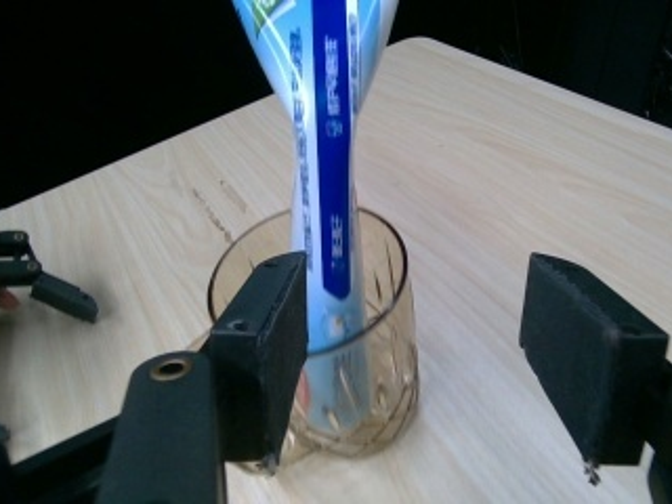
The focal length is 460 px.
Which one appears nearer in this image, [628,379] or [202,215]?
[628,379]

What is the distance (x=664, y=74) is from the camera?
1144 millimetres

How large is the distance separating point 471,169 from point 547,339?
0.29m

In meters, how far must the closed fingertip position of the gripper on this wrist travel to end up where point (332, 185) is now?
0.05

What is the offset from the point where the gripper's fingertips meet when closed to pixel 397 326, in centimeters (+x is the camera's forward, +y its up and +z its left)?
(5.1, -2.0, -0.5)

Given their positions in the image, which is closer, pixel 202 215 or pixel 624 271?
pixel 624 271

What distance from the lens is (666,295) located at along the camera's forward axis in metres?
0.24

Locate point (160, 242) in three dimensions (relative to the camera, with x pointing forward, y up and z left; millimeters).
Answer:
(368, 7, 136)

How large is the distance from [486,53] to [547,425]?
4.394 feet

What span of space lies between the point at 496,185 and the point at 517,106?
0.12 m

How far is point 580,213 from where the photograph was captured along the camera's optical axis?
30.1 cm

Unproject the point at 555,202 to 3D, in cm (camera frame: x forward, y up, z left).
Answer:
(31.2, 3.5, -15.6)

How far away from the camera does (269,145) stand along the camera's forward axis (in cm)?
44.0

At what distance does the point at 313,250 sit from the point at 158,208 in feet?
0.93

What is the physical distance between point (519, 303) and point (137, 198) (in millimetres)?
334

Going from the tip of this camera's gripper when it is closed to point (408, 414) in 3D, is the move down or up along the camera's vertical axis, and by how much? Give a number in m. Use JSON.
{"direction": "down", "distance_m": 0.072}

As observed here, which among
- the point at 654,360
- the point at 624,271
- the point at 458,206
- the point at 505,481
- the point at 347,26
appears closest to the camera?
the point at 654,360

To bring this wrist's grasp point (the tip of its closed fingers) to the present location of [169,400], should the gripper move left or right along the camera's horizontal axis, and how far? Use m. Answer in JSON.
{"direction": "left", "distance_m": 0.039}

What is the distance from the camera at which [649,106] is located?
1168 millimetres

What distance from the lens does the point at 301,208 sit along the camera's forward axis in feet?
0.52

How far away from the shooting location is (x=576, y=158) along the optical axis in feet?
1.12

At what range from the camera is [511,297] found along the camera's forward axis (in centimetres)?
26.7

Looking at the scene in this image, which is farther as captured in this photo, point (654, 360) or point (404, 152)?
point (404, 152)

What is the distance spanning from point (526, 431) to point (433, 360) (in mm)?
59

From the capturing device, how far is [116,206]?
41.8 centimetres

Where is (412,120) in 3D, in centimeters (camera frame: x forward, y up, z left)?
(42.3, 12.3, -7.2)

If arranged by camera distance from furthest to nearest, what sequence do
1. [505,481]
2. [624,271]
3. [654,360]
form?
[624,271]
[505,481]
[654,360]
